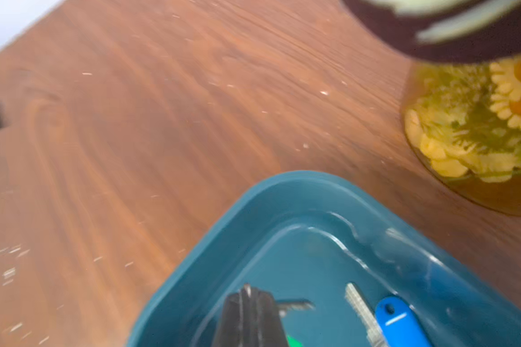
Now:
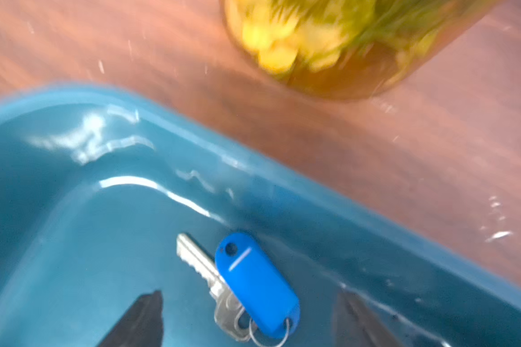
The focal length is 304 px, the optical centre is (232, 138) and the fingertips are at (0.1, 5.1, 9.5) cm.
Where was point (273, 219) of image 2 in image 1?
[429, 297]
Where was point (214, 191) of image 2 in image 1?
[382, 260]
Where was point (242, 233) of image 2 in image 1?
[400, 299]
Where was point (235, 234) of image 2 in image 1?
[394, 298]
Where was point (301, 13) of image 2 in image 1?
[481, 147]
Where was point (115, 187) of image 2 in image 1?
[306, 232]
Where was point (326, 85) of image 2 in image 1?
[494, 198]
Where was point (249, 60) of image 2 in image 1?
[421, 162]
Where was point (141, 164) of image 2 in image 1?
[328, 222]
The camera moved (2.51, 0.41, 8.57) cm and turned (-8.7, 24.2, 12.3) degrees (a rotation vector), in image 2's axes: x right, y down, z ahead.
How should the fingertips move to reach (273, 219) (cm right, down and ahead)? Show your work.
Same point in image 1: (429, 297)
Lens distortion: small, but non-square pixels can throw off triangulation
Depth ≈ 13.9 cm
Right of the camera ≈ 1.9 cm
Down from the camera ≈ 3.5 cm
From the fingertips = (right, down, depth) - fingertips = (1.9, 3.5, 13.9) - (0.1, 5.1, 9.5) = (1.8, -1.6, 4.4) cm
Between the fingers? no
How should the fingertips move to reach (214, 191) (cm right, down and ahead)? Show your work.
Same point in image 1: (382, 260)
Lens distortion: small
Without the rotation = (382, 260) rotated by (8.7, -24.2, -12.3) degrees = (255, 182)
Shift in x = 255 - 214 = 41 px
Pixels from centre = 255 - 232 = 23 px
Depth = (focal length * move right - pixels from centre * move ahead) / shift = (304 * 2.51 - 23 * 8.57) / 41 = (763.04 - 197.11) / 41 = 565.93 / 41 = 13.8 cm
Right of the camera = (x - centre x) * depth / focal length = (214 - 232) * 13.8 / 304 = -0.8 cm
Down from the camera = (y - centre y) * depth / focal length = (191 - 138) * 13.8 / 304 = 2.4 cm
From the fingertips = (right, down, depth) - fingertips = (-0.8, 2.4, 13.8) - (0.1, 5.1, 9.5) = (-0.9, -2.7, 4.3) cm
Between the fingers? no
